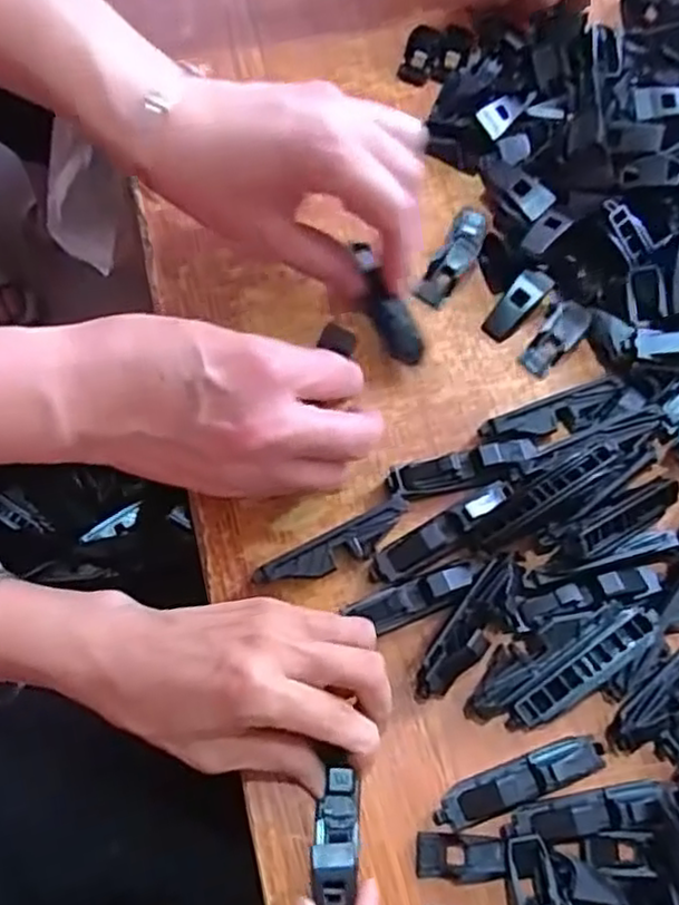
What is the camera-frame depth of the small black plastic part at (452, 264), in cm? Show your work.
Opposite edges: (482, 211), (429, 306)
Physical span parallel to the image plane: about 6.0 cm
Span in pixels = sqrt((482 - 429)^2 + (306 - 211)^2) = 109 px
Focal length: about 740 px
Distance from the camera = focal length * physical span / span in pixels = 740 * 6.0 / 109 = 40.7 cm
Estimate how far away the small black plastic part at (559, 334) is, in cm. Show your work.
Opposite edges: (580, 305), (533, 376)
Physical span parallel to the image plane: about 4.7 cm
Span in pixels = sqrt((580 - 533)^2 + (376 - 305)^2) = 85 px
Distance from the camera = focal length * physical span / span in pixels = 740 * 4.7 / 85 = 40.9 cm
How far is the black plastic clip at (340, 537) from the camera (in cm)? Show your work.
Opposite edges: (257, 583), (407, 505)
Physical span parallel to the image plane: about 8.2 cm
Span in pixels = sqrt((407 - 257)^2 + (583 - 505)^2) = 169 px
Distance from the camera = focal length * physical span / span in pixels = 740 * 8.2 / 169 = 35.9 cm
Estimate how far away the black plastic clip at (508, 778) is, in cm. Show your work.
Opposite edges: (433, 818), (601, 746)
Physical span parallel to the image plane: about 8.2 cm
Span in pixels = sqrt((601 - 433)^2 + (818 - 746)^2) = 183 px
Distance from the camera = focal length * physical span / span in pixels = 740 * 8.2 / 183 = 33.2 cm
